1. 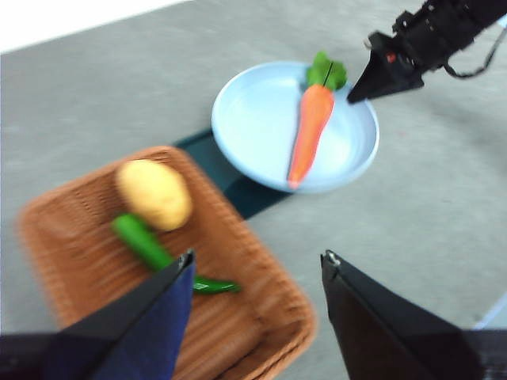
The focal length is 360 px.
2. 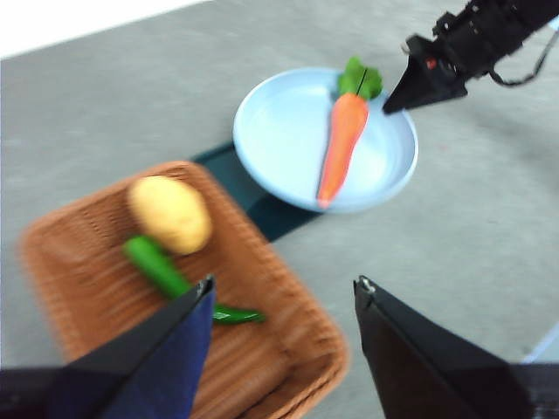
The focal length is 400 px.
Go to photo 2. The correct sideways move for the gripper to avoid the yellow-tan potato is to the right.
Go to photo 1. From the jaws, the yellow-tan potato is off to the left as seen in the photo.
